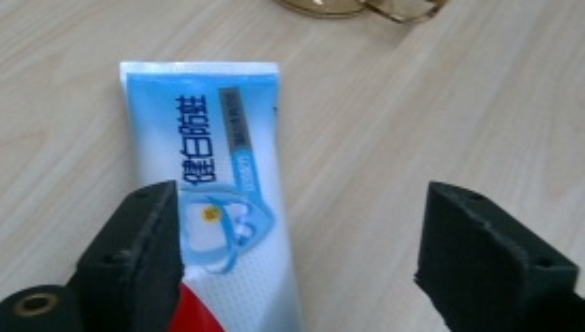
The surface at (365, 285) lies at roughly 157 mm from the camera.
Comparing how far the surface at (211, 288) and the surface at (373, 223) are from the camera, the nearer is the surface at (211, 288).
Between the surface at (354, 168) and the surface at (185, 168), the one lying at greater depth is the surface at (354, 168).
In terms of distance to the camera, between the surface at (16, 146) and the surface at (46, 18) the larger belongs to the surface at (46, 18).
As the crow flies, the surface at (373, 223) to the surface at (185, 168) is 70 mm.
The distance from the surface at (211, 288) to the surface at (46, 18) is 140 mm.
